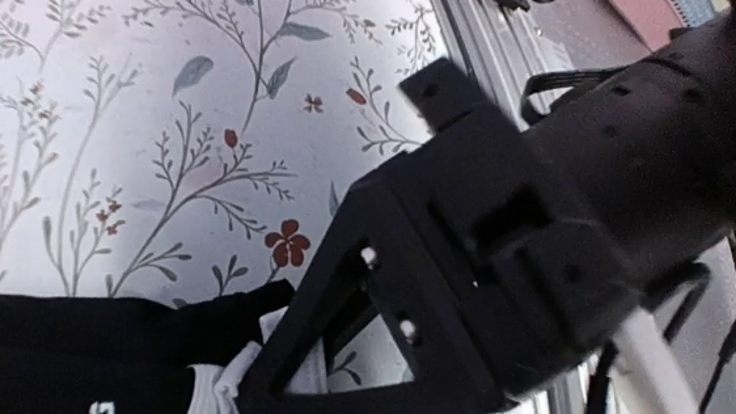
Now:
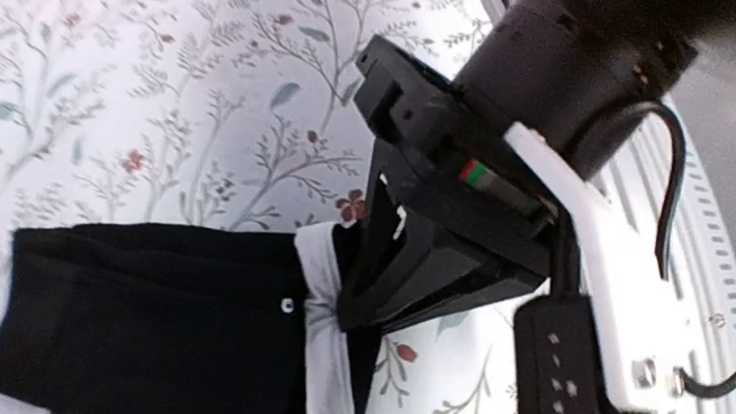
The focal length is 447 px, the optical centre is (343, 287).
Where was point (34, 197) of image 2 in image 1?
out of view
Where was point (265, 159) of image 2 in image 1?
[166, 168]
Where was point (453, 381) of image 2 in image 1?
out of view
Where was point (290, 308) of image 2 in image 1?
moved
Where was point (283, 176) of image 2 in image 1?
[192, 196]
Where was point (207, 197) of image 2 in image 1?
[83, 226]
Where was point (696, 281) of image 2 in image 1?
hidden
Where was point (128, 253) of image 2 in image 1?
out of view
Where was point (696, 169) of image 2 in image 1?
hidden
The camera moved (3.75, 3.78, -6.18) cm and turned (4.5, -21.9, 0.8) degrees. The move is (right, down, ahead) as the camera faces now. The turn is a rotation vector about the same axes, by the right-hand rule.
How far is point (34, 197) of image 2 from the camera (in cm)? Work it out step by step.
Match in image 1: out of view, so can't triangulate
Depth by eye ≈ 20.6 cm
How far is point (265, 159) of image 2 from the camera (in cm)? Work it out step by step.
Match in image 1: (166, 168)
Lens distortion: too large to triangulate
Depth by eye ≈ 22.7 cm
